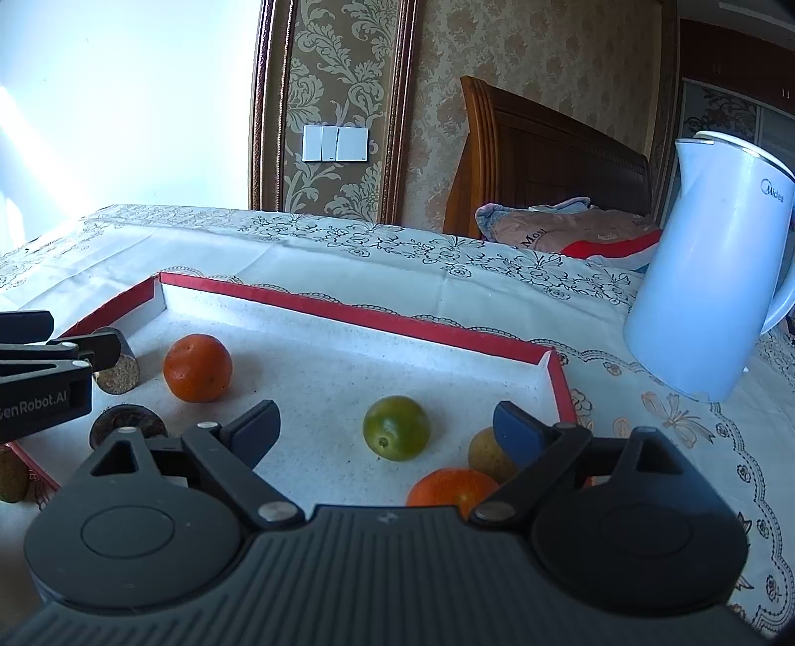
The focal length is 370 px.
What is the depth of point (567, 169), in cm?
129.0
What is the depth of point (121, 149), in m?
0.626
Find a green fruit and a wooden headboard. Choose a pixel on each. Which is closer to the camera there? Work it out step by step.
Green fruit: pixel (396, 427), depth ≈ 17.0 cm
Wooden headboard: pixel (525, 153), depth ≈ 112.0 cm
Depths: 17.0 < 112.0
Answer: green fruit
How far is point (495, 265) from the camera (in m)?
0.449
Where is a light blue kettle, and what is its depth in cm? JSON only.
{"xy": [675, 333], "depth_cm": 25.3}
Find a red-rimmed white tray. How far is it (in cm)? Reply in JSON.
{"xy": [324, 360], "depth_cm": 24.8}
